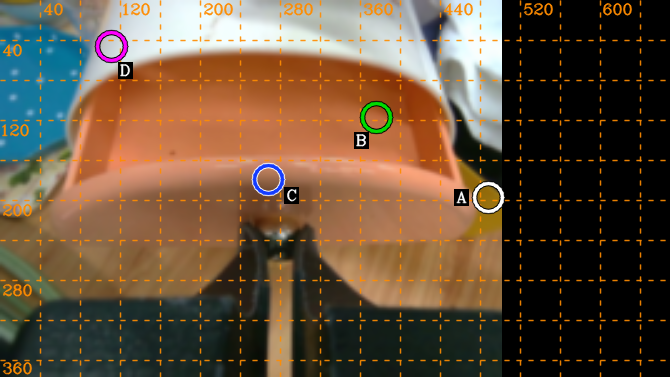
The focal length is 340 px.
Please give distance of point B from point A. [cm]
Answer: 14.6
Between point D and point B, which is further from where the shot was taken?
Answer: point B
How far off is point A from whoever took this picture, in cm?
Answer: 26.0
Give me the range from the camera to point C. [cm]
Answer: 11.1
